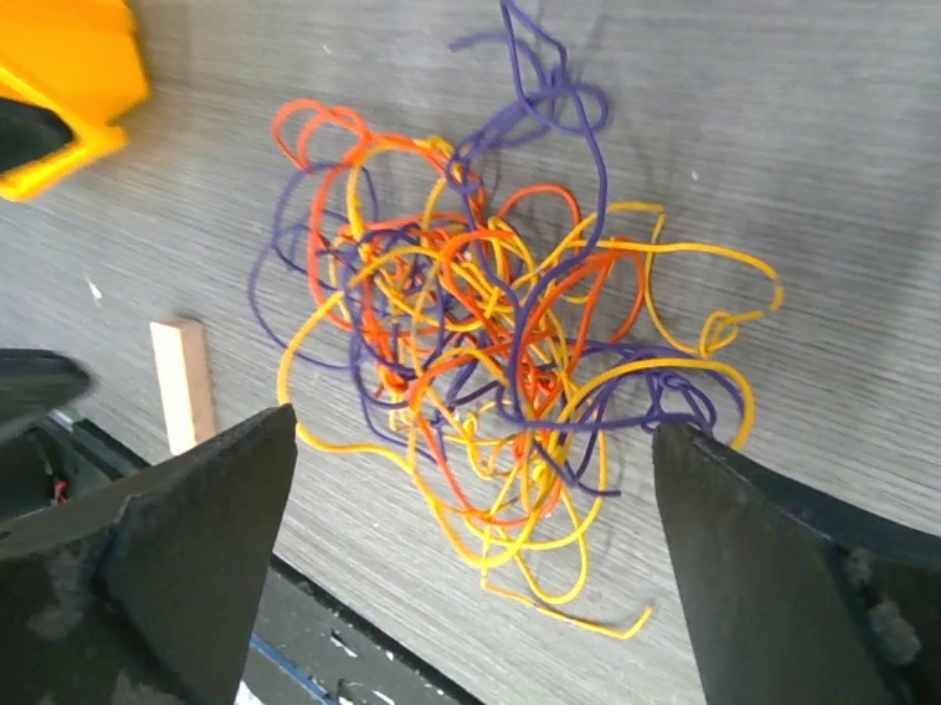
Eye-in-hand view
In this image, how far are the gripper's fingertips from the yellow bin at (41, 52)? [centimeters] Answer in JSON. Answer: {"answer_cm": 25.2}
